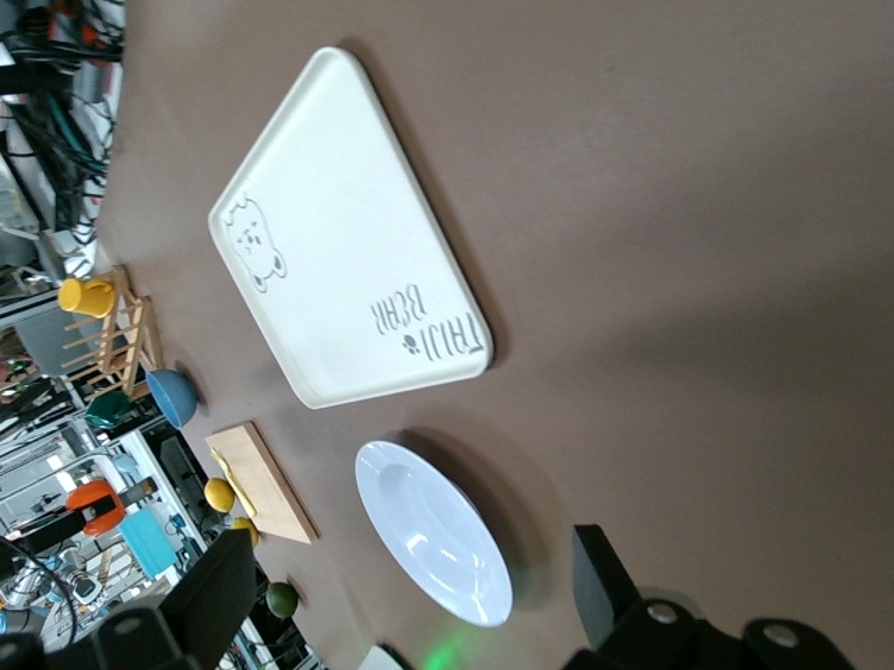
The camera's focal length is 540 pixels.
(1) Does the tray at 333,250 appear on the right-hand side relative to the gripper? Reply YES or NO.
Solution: NO
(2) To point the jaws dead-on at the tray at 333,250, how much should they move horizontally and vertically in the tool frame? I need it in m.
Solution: 0.095 to the left, 0.100 up
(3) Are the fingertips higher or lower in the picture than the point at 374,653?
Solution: higher
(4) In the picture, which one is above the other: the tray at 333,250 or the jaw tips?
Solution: the tray at 333,250
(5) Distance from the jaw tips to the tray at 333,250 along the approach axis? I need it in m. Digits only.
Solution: 0.354
